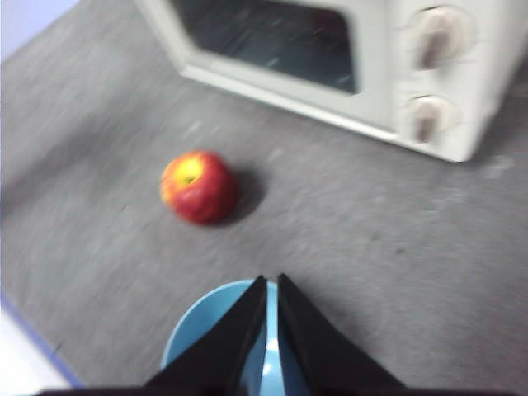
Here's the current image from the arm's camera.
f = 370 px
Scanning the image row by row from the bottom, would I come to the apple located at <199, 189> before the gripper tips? no
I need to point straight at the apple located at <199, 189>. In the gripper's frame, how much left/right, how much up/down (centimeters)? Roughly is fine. 7cm to the left; 5cm down
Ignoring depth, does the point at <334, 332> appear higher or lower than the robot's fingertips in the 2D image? lower
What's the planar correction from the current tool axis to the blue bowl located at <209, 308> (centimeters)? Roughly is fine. 5cm to the left; 12cm down
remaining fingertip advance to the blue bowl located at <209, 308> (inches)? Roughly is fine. around 5in
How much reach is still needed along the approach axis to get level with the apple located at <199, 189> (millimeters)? around 217mm
